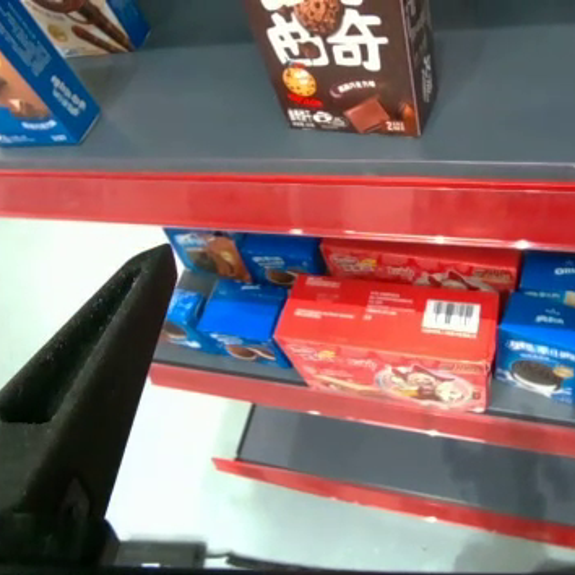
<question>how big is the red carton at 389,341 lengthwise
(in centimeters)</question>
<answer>23.7 centimetres</answer>
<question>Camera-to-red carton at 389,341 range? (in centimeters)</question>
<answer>56.7 centimetres</answer>
